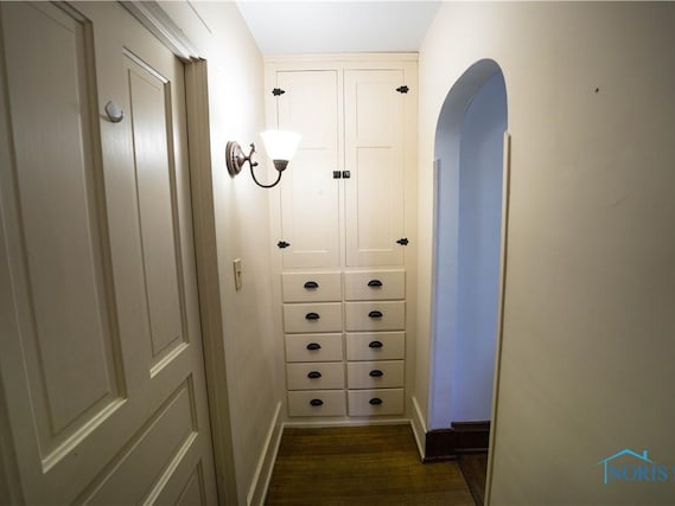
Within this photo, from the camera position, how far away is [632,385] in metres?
0.43

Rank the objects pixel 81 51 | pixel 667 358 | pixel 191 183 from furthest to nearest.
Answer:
pixel 191 183, pixel 81 51, pixel 667 358

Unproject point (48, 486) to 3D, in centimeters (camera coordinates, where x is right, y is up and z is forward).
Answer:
(-50, -40, 50)

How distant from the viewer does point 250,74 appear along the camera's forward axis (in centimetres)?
144

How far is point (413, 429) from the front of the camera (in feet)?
6.02

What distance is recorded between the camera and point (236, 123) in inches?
47.8

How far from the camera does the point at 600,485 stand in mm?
497

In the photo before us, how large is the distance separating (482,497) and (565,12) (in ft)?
6.48

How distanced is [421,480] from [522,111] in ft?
5.99

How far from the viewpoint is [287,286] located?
5.94 ft

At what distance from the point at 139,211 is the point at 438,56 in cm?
143

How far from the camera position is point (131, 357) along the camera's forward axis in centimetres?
68

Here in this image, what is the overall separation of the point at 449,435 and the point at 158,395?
1.58m

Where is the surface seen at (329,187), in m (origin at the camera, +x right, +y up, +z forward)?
(-0.05, 0.41, 1.73)

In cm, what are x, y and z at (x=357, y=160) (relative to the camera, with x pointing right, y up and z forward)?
(13, 57, 171)

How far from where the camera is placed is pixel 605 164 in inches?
18.0

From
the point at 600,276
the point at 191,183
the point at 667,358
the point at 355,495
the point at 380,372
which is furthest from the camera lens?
the point at 380,372

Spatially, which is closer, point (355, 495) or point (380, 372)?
point (355, 495)

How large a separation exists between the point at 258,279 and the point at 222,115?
80 centimetres

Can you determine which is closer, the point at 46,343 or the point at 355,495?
the point at 46,343

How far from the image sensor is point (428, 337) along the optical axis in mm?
1556

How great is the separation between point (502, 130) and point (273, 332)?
5.87 feet

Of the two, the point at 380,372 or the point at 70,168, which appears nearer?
the point at 70,168
